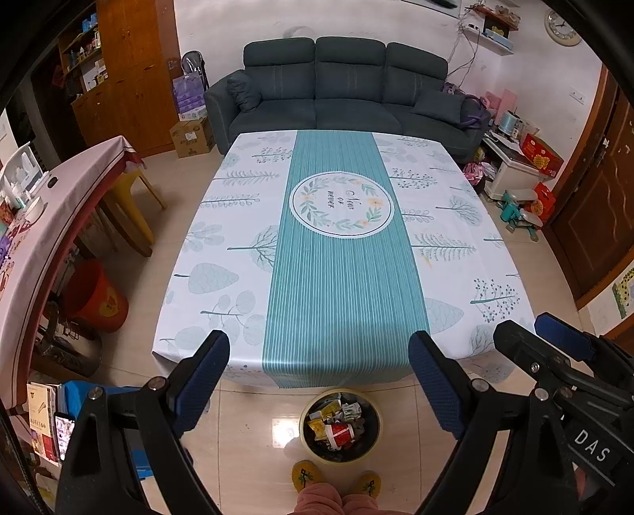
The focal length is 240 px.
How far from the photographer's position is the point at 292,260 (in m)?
0.379

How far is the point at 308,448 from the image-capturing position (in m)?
0.534

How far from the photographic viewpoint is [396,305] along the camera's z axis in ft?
1.101

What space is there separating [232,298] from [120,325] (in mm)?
1113

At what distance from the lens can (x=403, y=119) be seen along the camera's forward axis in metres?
1.445

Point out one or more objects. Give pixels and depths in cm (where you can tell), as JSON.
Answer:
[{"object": "worktop", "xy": [340, 278], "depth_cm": 36.2}, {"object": "round bin", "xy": [306, 431]}]

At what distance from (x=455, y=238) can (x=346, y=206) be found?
0.731 feet

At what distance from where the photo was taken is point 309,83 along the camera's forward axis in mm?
1582

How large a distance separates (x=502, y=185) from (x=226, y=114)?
2.074m

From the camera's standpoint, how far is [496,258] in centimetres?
38.8

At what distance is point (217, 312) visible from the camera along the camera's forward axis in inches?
12.86

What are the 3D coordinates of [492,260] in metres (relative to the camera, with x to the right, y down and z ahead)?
(0.344, -0.014, 0.384)

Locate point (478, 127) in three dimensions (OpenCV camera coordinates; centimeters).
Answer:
(120.6, -104.1, 128.0)

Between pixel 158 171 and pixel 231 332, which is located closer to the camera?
pixel 231 332

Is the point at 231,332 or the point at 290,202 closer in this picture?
the point at 231,332

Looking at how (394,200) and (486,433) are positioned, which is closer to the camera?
(486,433)

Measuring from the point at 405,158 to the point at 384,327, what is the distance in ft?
1.560

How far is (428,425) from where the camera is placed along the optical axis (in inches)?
29.24
